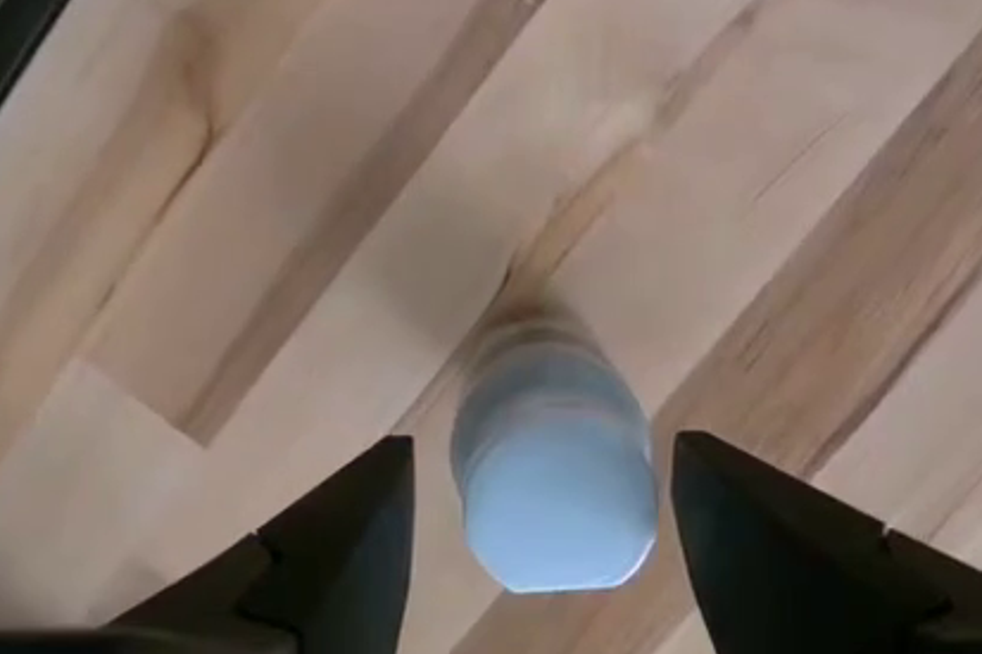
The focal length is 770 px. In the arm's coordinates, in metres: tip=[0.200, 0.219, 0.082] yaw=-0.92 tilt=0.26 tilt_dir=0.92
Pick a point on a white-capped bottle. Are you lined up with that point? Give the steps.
White-capped bottle: pixel (555, 472)
Going straight down, the gripper lands at: (556, 427)
Error right in the picture: about 0.000 m
Error up in the picture: about -0.006 m
Picture right, in the arm's axes = (cos(yaw), sin(yaw)) = (cos(-0.92), sin(-0.92)) = (0.606, -0.796)
Picture up, in the arm's axes = (-sin(yaw), cos(yaw)) = (0.796, 0.606)
Move = error right * picture right + error up * picture up = 0.000 * (0.606, -0.796) + (-0.006) * (0.796, 0.606) = (-0.005, -0.004) m
New position = tip + move = (0.200, 0.219) + (-0.005, -0.004) = (0.195, 0.215) m
Length of the move = sqrt((-0.005)^2 + (-0.004)^2) = 0.006 m
Lined up (within 0.02 m)? 0.006 < 0.02, so yes
